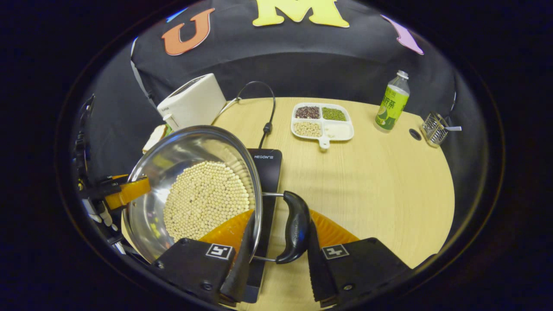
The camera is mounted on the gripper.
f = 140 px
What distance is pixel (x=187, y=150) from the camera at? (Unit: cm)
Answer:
22
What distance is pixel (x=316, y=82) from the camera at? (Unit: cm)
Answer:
48
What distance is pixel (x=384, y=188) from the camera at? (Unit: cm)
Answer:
22
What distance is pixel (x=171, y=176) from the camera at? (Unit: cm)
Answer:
22
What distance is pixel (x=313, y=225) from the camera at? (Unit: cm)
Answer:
10
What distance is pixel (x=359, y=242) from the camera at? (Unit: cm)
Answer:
6
